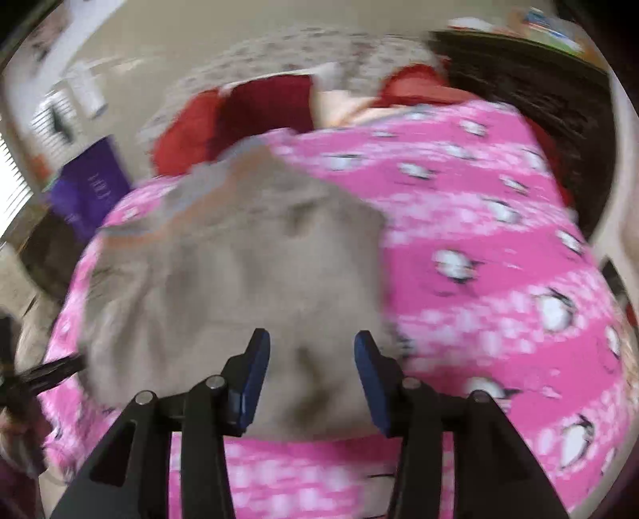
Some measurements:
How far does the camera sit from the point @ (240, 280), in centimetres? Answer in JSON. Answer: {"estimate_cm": 22.3}
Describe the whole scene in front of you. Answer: A bed covered with a bright pink, penguin-patterned blanket fills most of the view, with a greyish-beige piece of fabric spread on top of it. Red and dark red cushions or fabrics sit at the far end near a dark carved wooden piece, and a purple bag-like item is off to the left. Black gripper jaws reach in from the bottom, and part of another dark gripper shows at the left edge.
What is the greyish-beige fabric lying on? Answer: the pink penguin-patterned blanket
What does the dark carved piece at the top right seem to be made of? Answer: wood
